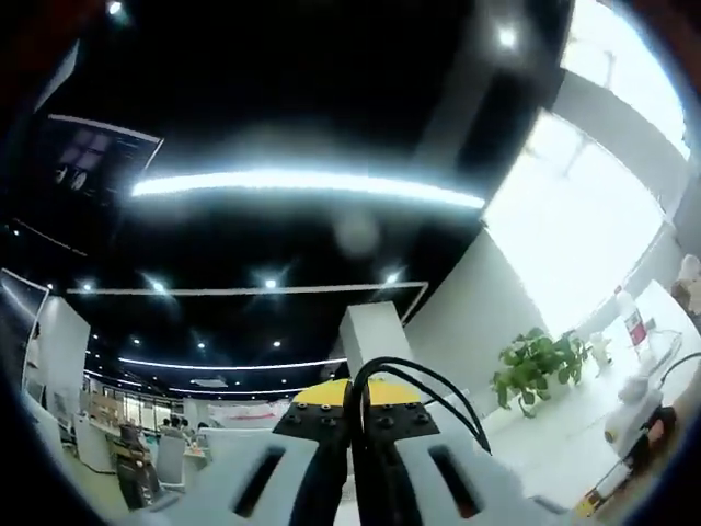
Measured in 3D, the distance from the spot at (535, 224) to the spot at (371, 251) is 81.7 inches.
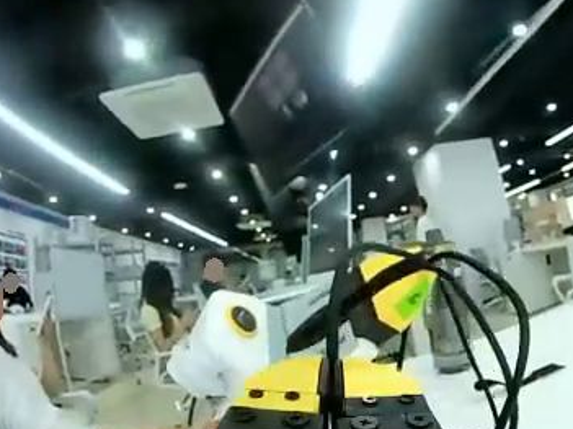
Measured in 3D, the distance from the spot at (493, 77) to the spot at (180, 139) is 153.8 inches.
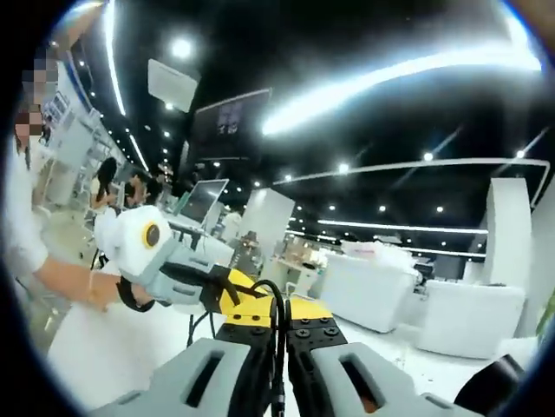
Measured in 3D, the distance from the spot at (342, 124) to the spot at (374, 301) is 103.2 inches.
